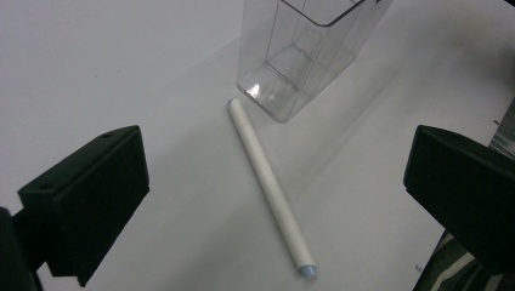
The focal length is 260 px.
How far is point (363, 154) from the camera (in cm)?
22.9
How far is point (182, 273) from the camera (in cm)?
17.2
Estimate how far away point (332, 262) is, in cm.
18.5
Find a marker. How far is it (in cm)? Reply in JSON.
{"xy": [279, 206], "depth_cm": 18.8}
